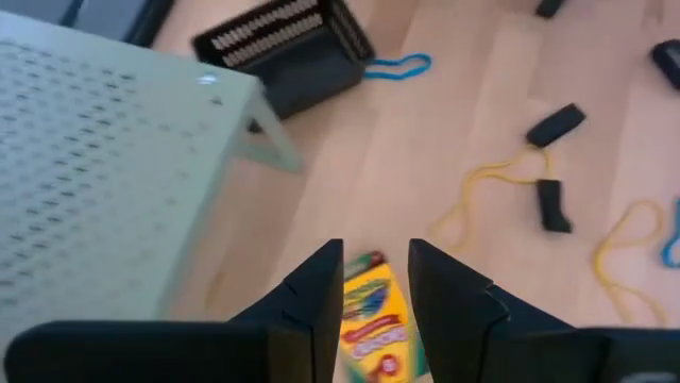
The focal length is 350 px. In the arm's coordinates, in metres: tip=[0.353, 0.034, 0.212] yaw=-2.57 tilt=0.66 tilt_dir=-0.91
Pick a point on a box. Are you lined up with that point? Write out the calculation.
Box: pixel (372, 313)
Spot straight below the gripper: (371, 286)
Offset right in the image ~ 0.000 m
Offset up in the image ~ -0.022 m
Image right, in the arm's axes = (cos(yaw), sin(yaw)) = (cos(-2.57), sin(-2.57)) = (-0.841, -0.541)
Image up, in the arm's axes = (-sin(yaw), cos(yaw)) = (0.541, -0.841)
Move = offset right * image right + offset up * image up = 0.000 * (-0.841, -0.541) + (-0.022) * (0.541, -0.841) = (-0.012, 0.019) m
Goal = tip + move = (0.353, 0.034) + (-0.012, 0.019) = (0.341, 0.053) m
Length of the move = sqrt((-0.012)**2 + 0.019**2) = 0.022 m
Lined up (within 0.02 m)? 0.022 >= 0.02, so no
